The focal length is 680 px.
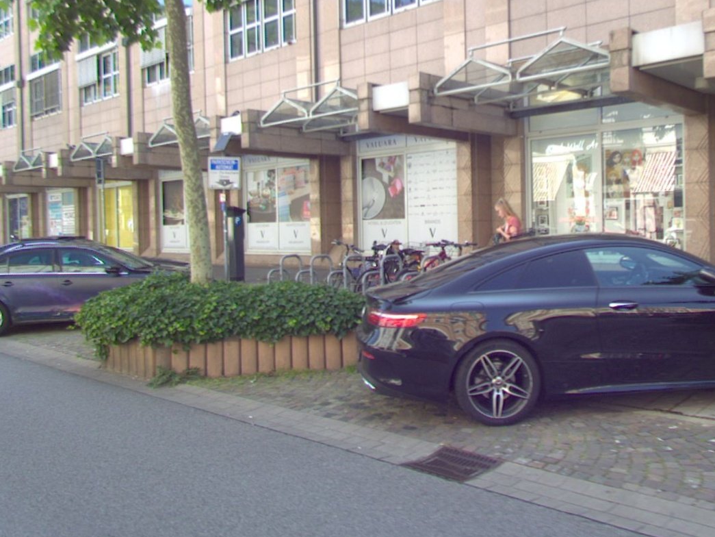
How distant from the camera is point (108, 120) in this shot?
27.9 meters

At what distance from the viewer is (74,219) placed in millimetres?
31398

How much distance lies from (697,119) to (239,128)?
10313 millimetres

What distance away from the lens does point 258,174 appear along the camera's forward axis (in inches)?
863

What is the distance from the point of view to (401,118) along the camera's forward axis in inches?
549

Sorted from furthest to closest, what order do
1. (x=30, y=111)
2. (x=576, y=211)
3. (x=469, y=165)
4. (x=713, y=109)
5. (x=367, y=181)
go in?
(x=30, y=111) > (x=367, y=181) > (x=469, y=165) > (x=576, y=211) > (x=713, y=109)

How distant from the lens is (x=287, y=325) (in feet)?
24.9

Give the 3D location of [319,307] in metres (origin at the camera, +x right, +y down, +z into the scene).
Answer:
(-0.40, 0.41, 7.67)

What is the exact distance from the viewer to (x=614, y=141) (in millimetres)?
13723

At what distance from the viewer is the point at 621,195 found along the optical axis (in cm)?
1366

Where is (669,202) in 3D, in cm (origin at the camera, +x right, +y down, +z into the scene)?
(610, -124, 1275)

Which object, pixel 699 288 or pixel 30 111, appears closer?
pixel 699 288

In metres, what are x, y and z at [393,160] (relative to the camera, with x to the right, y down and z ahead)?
(0.96, -2.72, 17.65)

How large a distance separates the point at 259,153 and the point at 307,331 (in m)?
11.3

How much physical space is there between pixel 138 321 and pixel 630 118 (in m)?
10.4

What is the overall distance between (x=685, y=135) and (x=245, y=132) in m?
9.70

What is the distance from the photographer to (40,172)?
2880 cm

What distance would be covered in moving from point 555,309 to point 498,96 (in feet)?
33.2

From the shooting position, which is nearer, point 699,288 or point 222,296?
point 699,288

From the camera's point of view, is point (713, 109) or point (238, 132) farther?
point (238, 132)

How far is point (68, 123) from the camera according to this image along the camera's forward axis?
30579mm

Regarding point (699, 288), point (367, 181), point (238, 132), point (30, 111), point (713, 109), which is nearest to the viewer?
point (699, 288)

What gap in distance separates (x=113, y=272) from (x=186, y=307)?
183 inches
